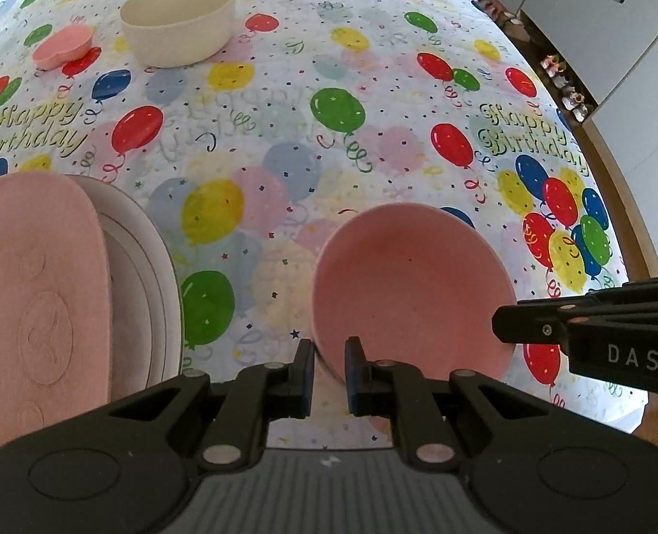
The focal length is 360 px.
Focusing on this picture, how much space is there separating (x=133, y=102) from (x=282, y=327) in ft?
0.76

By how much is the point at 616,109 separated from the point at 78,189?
2222 millimetres

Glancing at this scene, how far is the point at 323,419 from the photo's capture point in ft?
0.65

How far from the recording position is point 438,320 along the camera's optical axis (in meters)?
0.20

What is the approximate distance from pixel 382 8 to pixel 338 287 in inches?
15.63

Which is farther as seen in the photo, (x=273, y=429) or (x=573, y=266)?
(x=573, y=266)

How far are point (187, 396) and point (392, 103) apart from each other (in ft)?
0.98

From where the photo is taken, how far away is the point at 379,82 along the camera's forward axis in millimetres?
309

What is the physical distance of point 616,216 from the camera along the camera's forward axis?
1403 millimetres

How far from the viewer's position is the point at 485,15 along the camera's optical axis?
0.43 meters

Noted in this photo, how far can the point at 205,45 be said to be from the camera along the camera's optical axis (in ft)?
0.87

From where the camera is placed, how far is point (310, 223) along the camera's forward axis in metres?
0.24

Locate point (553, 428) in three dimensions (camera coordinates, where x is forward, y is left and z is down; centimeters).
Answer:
(6.1, -4.8, 3.4)

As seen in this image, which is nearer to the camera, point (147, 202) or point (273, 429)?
point (273, 429)

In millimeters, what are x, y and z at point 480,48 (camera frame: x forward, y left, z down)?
(380, -197, -282)

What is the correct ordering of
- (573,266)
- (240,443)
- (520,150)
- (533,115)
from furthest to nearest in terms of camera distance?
1. (533,115)
2. (520,150)
3. (573,266)
4. (240,443)

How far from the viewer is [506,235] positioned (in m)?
0.27

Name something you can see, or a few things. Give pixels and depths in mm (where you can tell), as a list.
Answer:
- pink bear-eared plate (17,296): 164 mm
- white plate (148,248): 183 mm
- cream bowl (177,19)
- small pink dish (63,47): 256 mm
